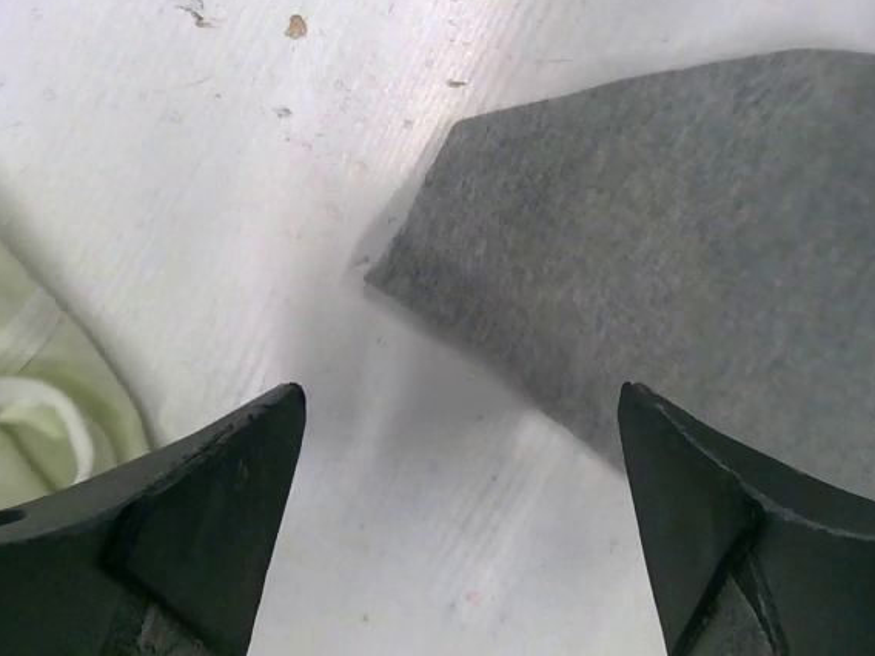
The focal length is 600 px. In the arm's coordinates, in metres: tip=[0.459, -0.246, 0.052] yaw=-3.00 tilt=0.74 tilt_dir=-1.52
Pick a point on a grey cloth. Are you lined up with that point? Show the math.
Grey cloth: pixel (741, 236)
Spot straight below the gripper: (459, 361)
Gap right in the picture ~ 0.088 m
Gap up in the picture ~ 0.037 m
Picture right, in the arm's axes = (cos(yaw), sin(yaw)) = (cos(-3.00), sin(-3.00)) = (-0.990, -0.141)
Picture up, in the arm's axes = (-sin(yaw), cos(yaw)) = (0.141, -0.990)
Move = gap right * picture right + gap up * picture up = 0.088 * (-0.990, -0.141) + 0.037 * (0.141, -0.990) = (-0.082, -0.049) m
Target = tip + move = (0.459, -0.246) + (-0.082, -0.049) = (0.377, -0.295) m
Length of the move = sqrt((-0.082)**2 + (-0.049)**2) = 0.096 m
Lined up (within 0.02 m)? 0.096 >= 0.02, so no
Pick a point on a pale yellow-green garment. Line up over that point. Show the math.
Pale yellow-green garment: pixel (67, 421)
Spot straight below the gripper: (459, 361)
Gap right in the picture ~ -0.098 m
Gap up in the picture ~ -0.008 m
Picture right, in the arm's axes = (cos(yaw), sin(yaw)) = (cos(-3.00), sin(-3.00)) = (-0.990, -0.141)
Picture up, in the arm's axes = (-sin(yaw), cos(yaw)) = (0.141, -0.990)
Move = gap right * picture right + gap up * picture up = -0.098 * (-0.990, -0.141) + (-0.008) * (0.141, -0.990) = (0.096, 0.022) m
Target = tip + move = (0.459, -0.246) + (0.096, 0.022) = (0.555, -0.224) m
Length of the move = sqrt(0.096**2 + 0.022**2) = 0.098 m
Lined up before the move (within 0.02 m)? 0.098 >= 0.02, so no
